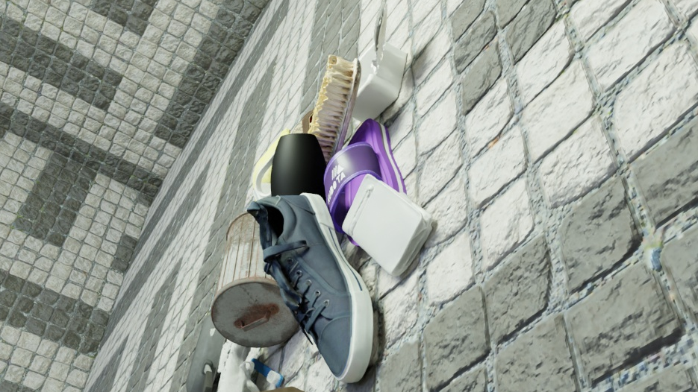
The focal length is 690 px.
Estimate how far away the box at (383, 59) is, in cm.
105.2
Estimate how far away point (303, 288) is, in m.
0.768
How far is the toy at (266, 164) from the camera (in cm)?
143.7
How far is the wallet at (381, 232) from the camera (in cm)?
80.3
